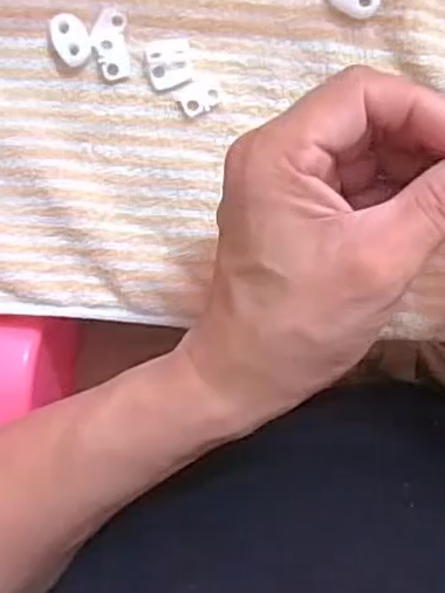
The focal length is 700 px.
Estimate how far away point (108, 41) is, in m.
0.305
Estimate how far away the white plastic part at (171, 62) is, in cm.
30.6
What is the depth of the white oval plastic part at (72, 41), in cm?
30.7
